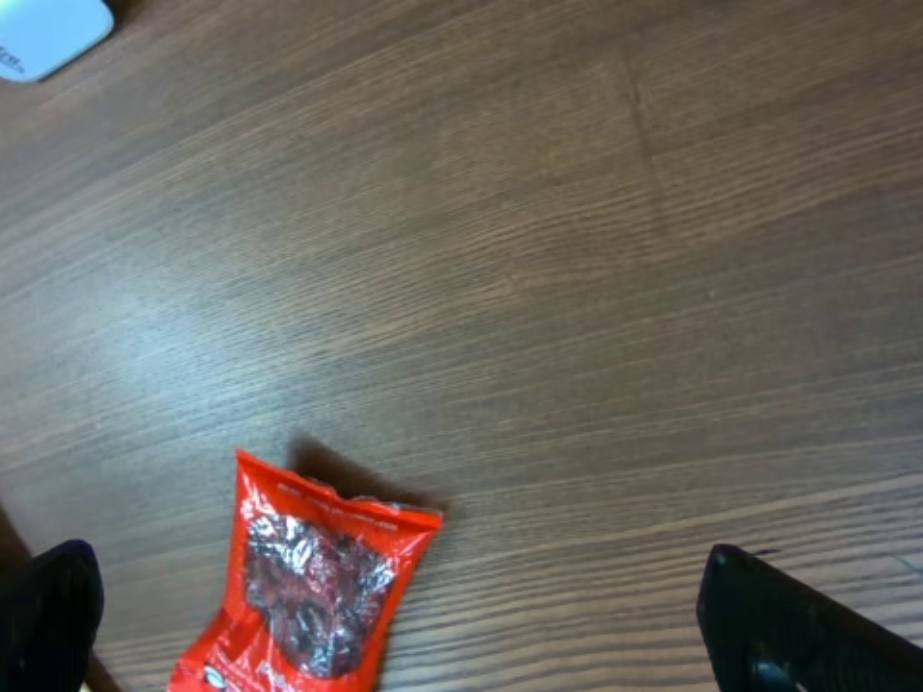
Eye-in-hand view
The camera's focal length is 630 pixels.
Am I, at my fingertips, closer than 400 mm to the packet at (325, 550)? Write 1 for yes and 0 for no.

1

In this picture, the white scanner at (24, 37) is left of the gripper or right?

left

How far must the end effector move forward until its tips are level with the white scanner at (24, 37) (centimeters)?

33.4 cm

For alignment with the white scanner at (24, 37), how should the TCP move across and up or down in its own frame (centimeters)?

left: 22.5 cm and up: 8.5 cm

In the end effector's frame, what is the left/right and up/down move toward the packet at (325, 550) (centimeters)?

left: 3.8 cm and down: 15.3 cm

